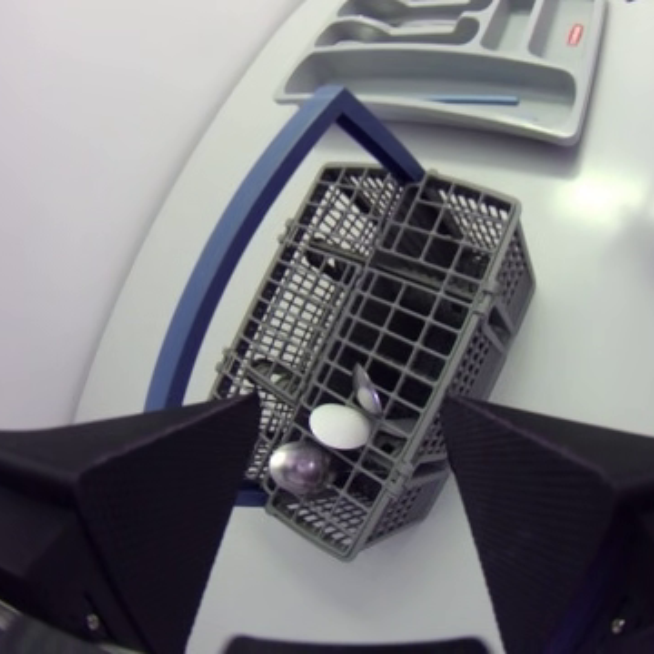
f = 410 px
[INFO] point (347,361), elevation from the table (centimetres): 11.7
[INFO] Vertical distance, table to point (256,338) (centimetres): 11.5
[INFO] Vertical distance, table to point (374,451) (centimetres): 11.7
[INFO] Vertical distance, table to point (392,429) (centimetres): 12.0
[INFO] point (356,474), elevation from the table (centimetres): 11.8
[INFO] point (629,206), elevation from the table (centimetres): 0.0
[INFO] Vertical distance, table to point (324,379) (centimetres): 11.9
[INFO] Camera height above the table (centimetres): 31.4
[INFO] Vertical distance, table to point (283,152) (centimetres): 21.4
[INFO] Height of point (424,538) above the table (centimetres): 0.0
